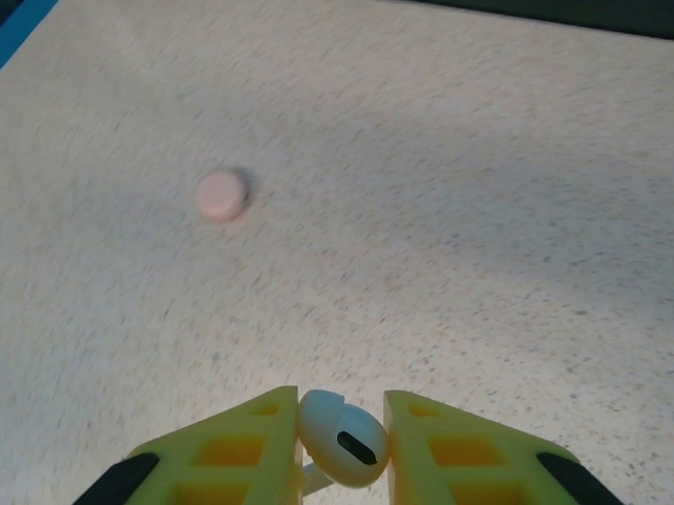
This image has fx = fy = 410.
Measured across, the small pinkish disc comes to 1.8 inches.
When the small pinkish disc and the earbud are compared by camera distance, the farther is the small pinkish disc.
